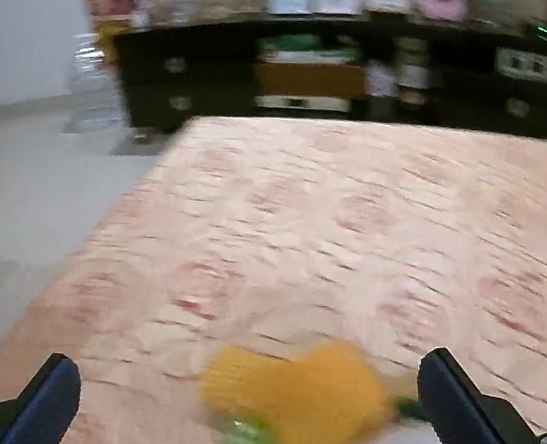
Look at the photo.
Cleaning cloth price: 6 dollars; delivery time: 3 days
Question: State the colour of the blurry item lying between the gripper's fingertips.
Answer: It is yellow-orange.

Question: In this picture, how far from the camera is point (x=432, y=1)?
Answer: 1.130 m

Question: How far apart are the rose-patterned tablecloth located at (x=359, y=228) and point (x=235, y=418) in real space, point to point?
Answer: 0.232 m

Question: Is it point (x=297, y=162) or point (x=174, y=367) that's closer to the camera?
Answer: point (x=174, y=367)

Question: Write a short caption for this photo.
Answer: Gripper over a patterned surface

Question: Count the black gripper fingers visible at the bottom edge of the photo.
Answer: There are two black gripper fingers.

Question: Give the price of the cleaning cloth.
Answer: 6 dollars

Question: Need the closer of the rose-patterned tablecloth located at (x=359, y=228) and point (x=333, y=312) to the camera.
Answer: point (x=333, y=312)

